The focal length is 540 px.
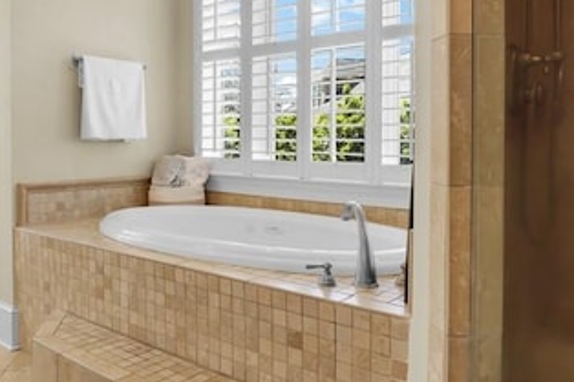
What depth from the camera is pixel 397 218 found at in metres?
2.76

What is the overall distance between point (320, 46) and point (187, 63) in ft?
3.18

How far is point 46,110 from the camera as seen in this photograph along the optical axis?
8.76ft

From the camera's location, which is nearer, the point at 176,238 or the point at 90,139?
the point at 176,238

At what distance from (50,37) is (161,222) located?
3.82 ft

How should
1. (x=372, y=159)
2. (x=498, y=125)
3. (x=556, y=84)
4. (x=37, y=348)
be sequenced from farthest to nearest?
(x=372, y=159)
(x=37, y=348)
(x=556, y=84)
(x=498, y=125)

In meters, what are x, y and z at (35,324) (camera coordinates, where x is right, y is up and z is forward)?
(-1.21, -0.64, 2.48)

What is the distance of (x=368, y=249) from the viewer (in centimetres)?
175

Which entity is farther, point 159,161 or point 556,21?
point 159,161

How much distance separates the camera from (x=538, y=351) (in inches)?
61.2

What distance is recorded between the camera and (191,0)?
3.36 meters

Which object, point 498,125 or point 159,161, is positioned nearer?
point 498,125

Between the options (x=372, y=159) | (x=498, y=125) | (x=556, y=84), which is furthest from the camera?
(x=372, y=159)

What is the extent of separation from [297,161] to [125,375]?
1629mm

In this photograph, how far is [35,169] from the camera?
2.64 metres

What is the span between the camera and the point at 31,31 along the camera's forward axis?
8.35ft

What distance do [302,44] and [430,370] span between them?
2041 millimetres

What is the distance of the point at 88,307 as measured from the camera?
2.21 m

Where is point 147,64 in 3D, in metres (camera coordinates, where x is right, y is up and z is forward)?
(-0.89, 0.80, 3.25)

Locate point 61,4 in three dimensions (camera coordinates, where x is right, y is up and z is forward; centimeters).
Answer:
(-122, 101, 268)

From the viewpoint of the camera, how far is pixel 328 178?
296cm

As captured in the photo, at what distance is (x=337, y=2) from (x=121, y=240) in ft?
5.40

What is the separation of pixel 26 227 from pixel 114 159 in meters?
0.70
